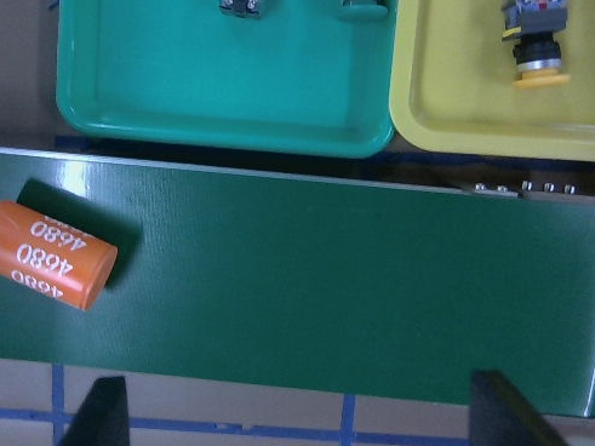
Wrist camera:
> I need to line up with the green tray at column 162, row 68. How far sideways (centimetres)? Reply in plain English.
To be in line with the green tray at column 162, row 68, the fingertips should slide 8.3 centimetres left.
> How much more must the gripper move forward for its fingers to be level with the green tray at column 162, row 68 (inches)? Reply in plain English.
The forward offset of the green tray at column 162, row 68 from the gripper's fingertips along the gripper's pointing direction is 11.4 inches.
